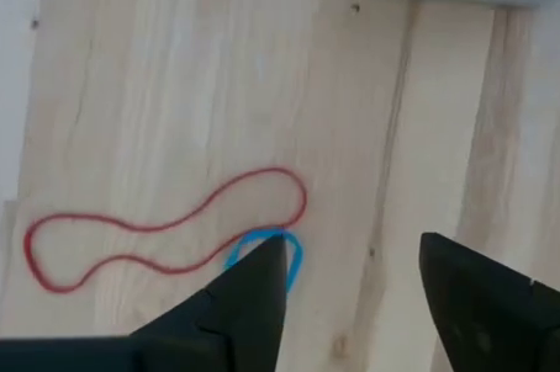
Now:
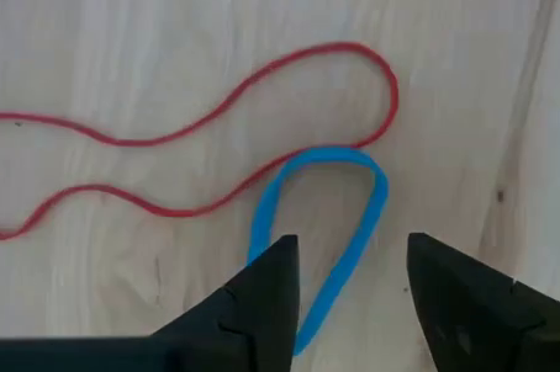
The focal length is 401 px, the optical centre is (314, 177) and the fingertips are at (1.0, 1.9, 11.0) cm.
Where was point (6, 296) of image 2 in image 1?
[65, 328]
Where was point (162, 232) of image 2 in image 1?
[165, 283]
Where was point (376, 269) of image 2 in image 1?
[298, 300]
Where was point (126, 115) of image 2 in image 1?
[142, 213]
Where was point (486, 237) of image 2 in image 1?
[364, 279]
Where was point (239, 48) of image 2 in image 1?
[211, 172]
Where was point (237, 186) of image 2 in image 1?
[212, 253]
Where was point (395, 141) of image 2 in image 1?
[306, 222]
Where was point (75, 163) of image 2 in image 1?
[111, 242]
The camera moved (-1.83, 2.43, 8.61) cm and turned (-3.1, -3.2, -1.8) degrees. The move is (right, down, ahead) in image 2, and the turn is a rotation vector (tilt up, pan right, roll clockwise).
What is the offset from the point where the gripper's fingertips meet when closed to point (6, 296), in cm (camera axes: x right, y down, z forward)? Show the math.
Match in image 1: (65, 328)
Lens distortion: small
Without the rotation = (65, 328) rotated by (3.1, 3.2, 1.8) degrees = (95, 292)
Shift in x = 95 - 6 = 89 px
Pixels from centre = 95 - 314 = -219 px
Depth = (focal length * move right - pixels from centre * move ahead) / shift = (401 * (-1.83) - (-219) * 8.61) / 89 = (-733.83 - (-1885.59)) / 89 = 1151.76 / 89 = 12.9 cm
Right of the camera = (x - centre x) * depth / focal length = (6 - 314) * 12.9 / 401 = -9.9 cm
Down from the camera = (y - centre y) * depth / focal length = (296 - 177) * 12.9 / 401 = 3.8 cm
From the fingertips = (right, down, depth) - fingertips = (-9.9, 3.8, 12.9) - (1.0, 1.9, 11.0) = (-10.9, 1.9, 1.9) cm
If I closed now, would that point be between the fingertips? no
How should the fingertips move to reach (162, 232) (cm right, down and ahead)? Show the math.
Match in image 1: (165, 283)
Lens distortion: small
Without the rotation = (165, 283) rotated by (3.1, 3.2, 1.8) degrees = (189, 254)
Shift in x = 189 - 162 = 27 px
Pixels from centre = 189 - 314 = -125 px
Depth = (focal length * move right - pixels from centre * move ahead) / shift = (401 * (-1.83) - (-125) * 8.61) / 27 = (-733.83 - (-1076.25)) / 27 = 342.42 / 27 = 12.7 cm
Right of the camera = (x - centre x) * depth / focal length = (162 - 314) * 12.7 / 401 = -4.8 cm
Down from the camera = (y - centre y) * depth / focal length = (232 - 177) * 12.7 / 401 = 1.7 cm
From the fingertips = (right, down, depth) - fingertips = (-4.8, 1.7, 12.7) - (1.0, 1.9, 11.0) = (-5.8, -0.2, 1.7) cm
If I closed now, would that point be between the fingertips? no
